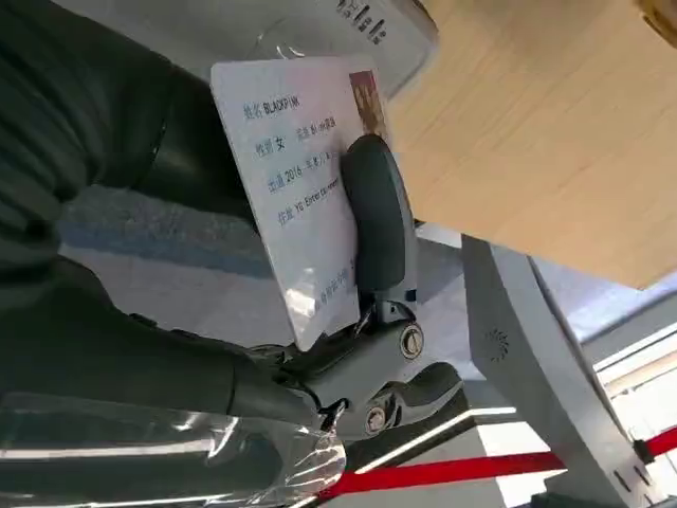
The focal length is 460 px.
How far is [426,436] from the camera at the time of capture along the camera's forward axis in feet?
10.472

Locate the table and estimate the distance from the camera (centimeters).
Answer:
[565,159], 29.5 centimeters

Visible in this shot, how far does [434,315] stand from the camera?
2.175 metres

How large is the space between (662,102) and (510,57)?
5.03 inches

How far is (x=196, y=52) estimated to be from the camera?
16.5 cm

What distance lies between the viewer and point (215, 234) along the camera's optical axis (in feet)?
4.555

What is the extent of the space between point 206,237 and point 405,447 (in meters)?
2.581

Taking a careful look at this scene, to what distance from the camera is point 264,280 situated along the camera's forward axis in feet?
5.366

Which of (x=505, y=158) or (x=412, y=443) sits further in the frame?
(x=412, y=443)

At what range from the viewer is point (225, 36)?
162mm

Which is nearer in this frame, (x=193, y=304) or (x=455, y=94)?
(x=455, y=94)

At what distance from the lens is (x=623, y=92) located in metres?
0.256

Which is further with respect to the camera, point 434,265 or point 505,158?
point 434,265

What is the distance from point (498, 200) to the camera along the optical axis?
315 millimetres

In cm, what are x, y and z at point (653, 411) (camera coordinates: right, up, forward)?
(219.4, -109.7, 297.3)

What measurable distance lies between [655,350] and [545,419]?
2557 millimetres

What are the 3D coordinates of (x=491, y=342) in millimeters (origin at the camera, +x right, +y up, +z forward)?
(433, -249, 1255)

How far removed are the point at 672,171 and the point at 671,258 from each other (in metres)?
0.180
